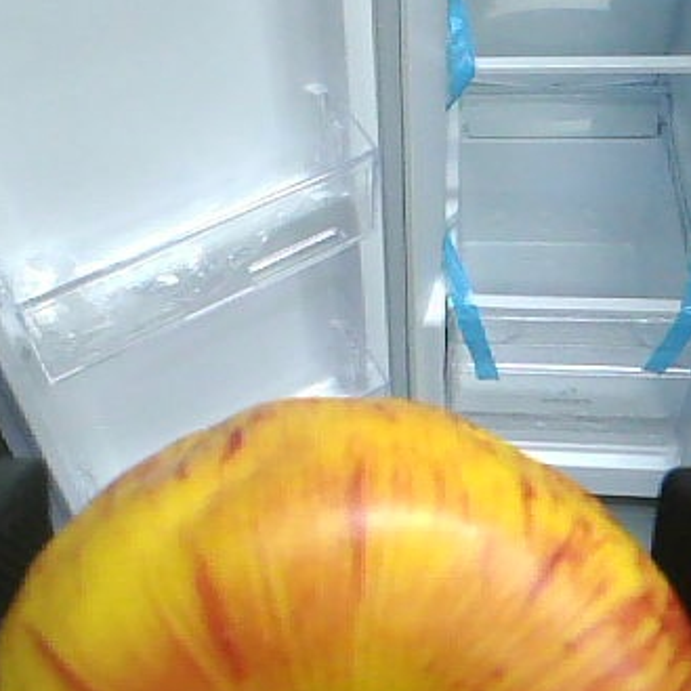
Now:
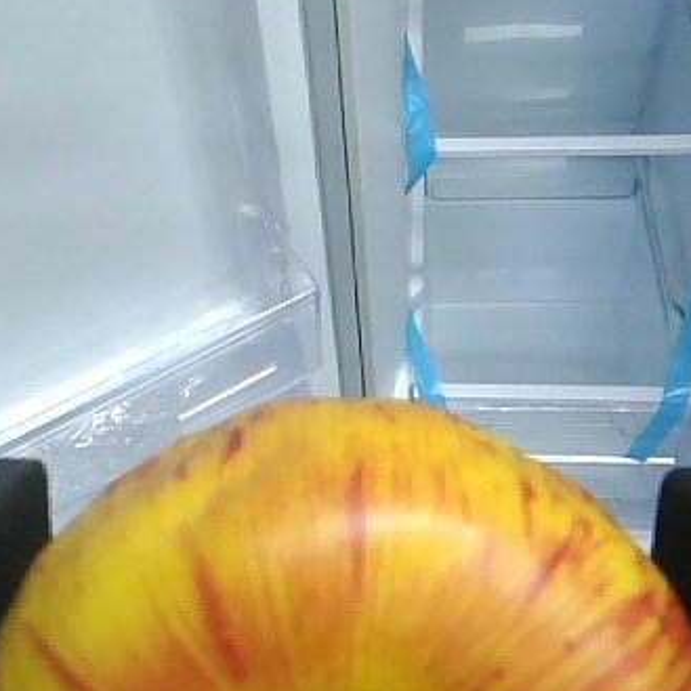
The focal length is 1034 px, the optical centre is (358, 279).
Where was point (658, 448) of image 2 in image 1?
[676, 359]
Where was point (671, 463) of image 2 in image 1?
[688, 374]
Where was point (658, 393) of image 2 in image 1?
[677, 305]
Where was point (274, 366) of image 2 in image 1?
[332, 230]
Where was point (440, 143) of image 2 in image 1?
[478, 62]
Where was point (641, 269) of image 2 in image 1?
[662, 201]
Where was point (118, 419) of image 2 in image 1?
[198, 265]
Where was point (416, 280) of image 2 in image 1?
[452, 202]
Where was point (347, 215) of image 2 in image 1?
[399, 104]
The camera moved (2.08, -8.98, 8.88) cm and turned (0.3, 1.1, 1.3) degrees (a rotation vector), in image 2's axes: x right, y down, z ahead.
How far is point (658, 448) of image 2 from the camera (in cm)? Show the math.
Match in image 1: (676, 359)
Lens distortion: small
Corrected for the turn = (676, 359) rotated by (-0.3, -1.1, -1.3) degrees = (656, 357)
Shift in y = 357 - 448 = -91 px
Pixels from centre = 357 - 279 = 78 px
Depth = (focal length * move down - pixels from centre * move ahead) / shift = (1034 * (-8.98) - 78 * 8.88) / (-91) = (-9285.32 - 692.64) / (-91) = -9977.96 / (-91) = 109.6 cm
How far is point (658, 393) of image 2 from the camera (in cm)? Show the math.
Match in image 1: (677, 305)
Lens distortion: small
Corrected for the turn = (677, 305) rotated by (-0.3, -1.1, -1.3) degrees = (656, 303)
Shift in y = 303 - 393 = -90 px
Pixels from centre = 303 - 279 = 24 px
Depth = (focal length * move down - pixels from centre * move ahead) / shift = (1034 * (-8.98) - 24 * 8.88) / (-90) = (-9285.32 - 213.12) / (-90) = -9498.44 / (-90) = 105.5 cm
